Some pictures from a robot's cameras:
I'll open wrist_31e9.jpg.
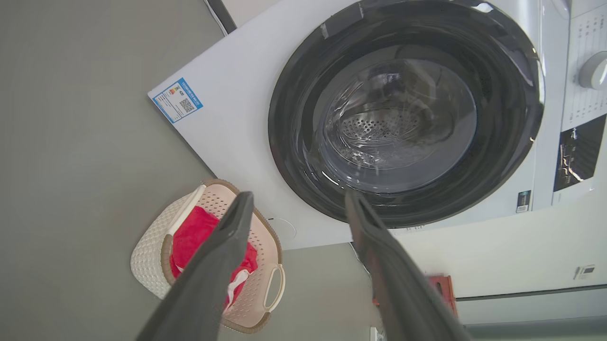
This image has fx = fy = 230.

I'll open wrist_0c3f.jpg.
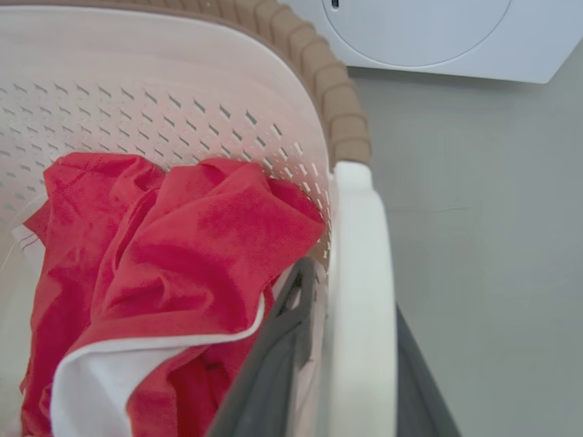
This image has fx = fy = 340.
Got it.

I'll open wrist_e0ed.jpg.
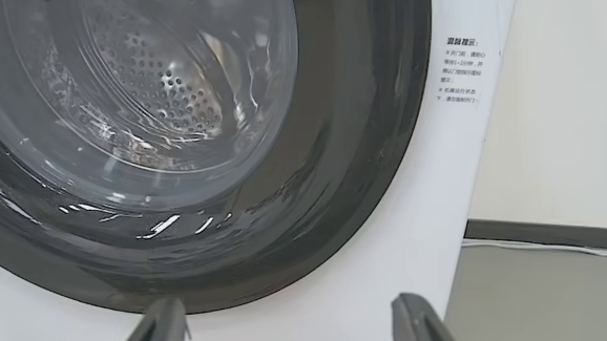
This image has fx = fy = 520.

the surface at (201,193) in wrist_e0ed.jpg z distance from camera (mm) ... 485
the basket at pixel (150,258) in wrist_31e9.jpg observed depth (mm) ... 380
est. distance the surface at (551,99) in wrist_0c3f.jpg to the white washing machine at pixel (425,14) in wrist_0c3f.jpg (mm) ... 101
